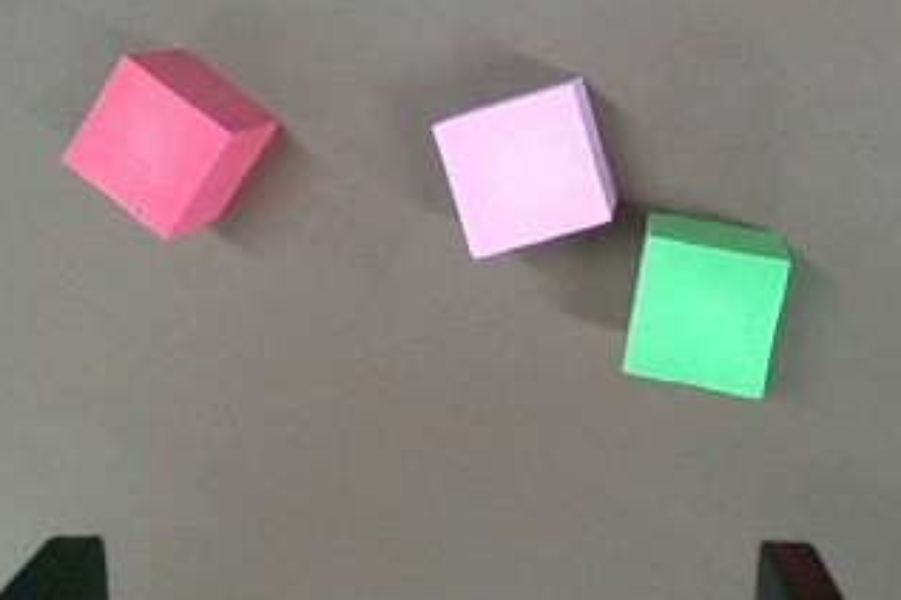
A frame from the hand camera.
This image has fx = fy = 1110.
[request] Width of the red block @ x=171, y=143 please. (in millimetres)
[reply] 80 mm.
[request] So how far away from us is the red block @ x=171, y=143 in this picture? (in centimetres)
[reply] 49.0 cm.
